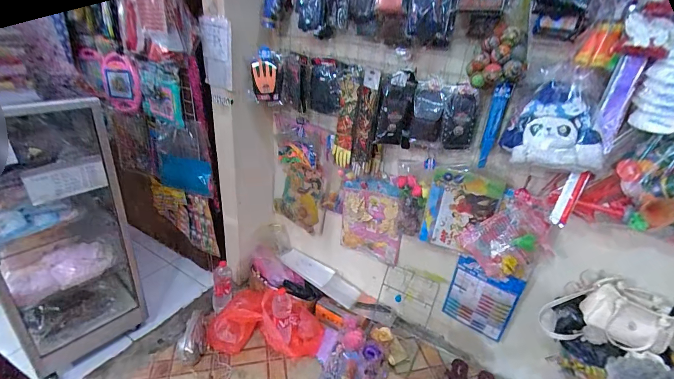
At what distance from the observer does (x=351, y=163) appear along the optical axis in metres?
1.42

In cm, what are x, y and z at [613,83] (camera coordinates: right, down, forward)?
(71.0, -27.3, 84.5)

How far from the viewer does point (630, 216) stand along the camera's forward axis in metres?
0.88

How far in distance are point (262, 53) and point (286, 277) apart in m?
1.13

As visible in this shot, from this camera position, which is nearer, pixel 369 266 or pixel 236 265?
pixel 369 266

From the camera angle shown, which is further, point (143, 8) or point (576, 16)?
point (143, 8)

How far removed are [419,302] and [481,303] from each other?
26.4 centimetres

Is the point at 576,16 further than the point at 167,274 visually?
No

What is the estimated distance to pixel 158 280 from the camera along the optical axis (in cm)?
200.3

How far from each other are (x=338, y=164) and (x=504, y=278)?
2.648 ft

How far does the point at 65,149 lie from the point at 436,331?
1.67 metres

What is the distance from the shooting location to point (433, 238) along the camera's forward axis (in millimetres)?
1302

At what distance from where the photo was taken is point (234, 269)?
1900mm

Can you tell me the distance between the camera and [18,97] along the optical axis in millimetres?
1035

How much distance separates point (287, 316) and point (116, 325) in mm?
778

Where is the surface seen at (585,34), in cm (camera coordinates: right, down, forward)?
(64.3, -40.1, 85.2)

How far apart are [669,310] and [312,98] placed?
1.47m

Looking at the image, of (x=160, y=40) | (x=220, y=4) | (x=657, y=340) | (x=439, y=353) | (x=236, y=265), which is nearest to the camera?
(x=657, y=340)

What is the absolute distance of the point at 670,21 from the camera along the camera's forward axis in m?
0.76

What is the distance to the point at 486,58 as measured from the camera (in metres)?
0.93

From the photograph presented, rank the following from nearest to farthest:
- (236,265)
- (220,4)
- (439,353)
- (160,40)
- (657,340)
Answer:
(657,340) < (220,4) < (160,40) < (439,353) < (236,265)

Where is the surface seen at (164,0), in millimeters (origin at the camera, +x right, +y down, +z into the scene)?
(-769, -843, 1470)

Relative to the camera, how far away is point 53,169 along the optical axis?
1095 millimetres
